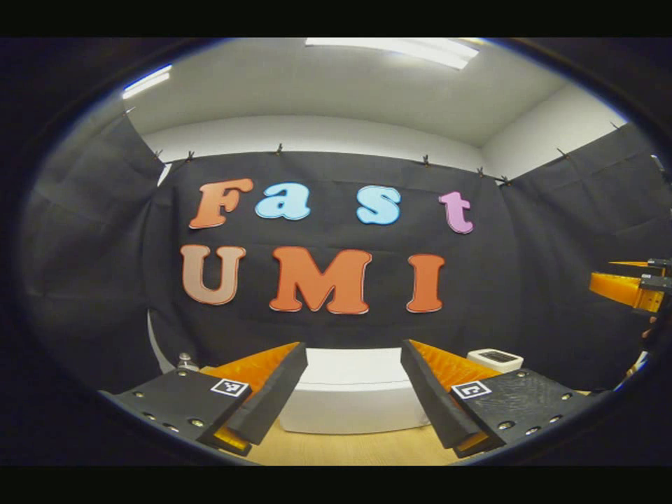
1. does the point at (485, 248) sit further than 300 mm away from the lens
Yes or no?
yes
2. For this image, is the camera closer to the point at (491, 179) or not, when compared with the point at (208, 381)? Yes or no?
no
3. am i right that the point at (457, 367) is further from camera than the point at (513, 257)
Yes or no?
no
4. what's the real distance the point at (208, 381) to the point at (491, 179)
1078 mm
5. How far is it from the point at (513, 257) over to the point at (434, 389)?
902 mm
6. The point at (457, 363) closer than 210 mm to the lens? Yes or no?
yes
7. Less than 40 mm from the camera: is that where the point at (434, 389) is? Yes or no?
no
8. Estimate the distance that separates the point at (485, 248) and the point at (457, 363).
785 mm
